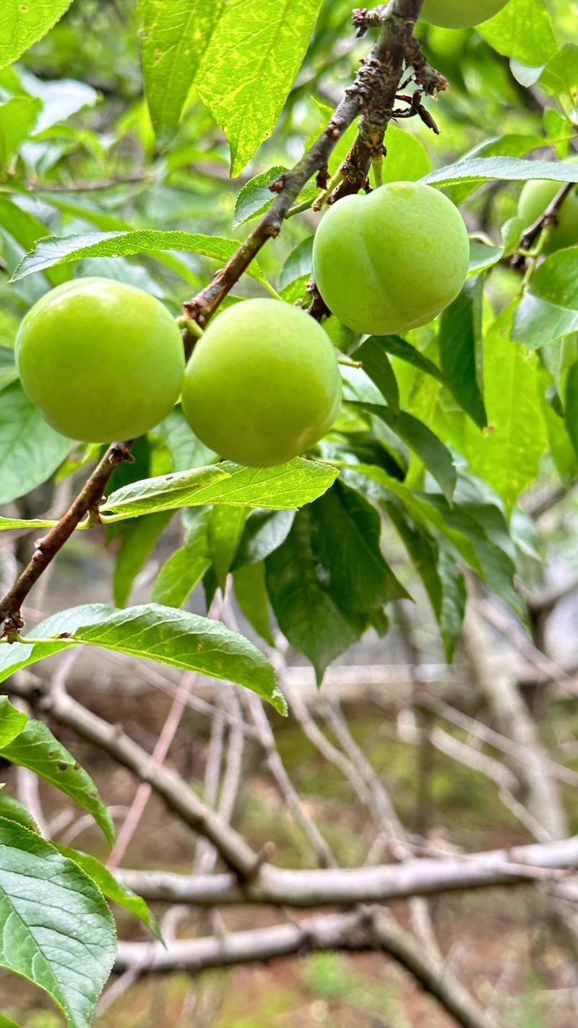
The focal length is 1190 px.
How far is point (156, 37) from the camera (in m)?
0.33
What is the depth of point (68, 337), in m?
0.29
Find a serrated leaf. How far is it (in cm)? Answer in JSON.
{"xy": [126, 249], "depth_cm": 35.3}
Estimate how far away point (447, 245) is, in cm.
34.0
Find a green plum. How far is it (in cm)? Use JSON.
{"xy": [100, 358], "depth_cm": 29.1}
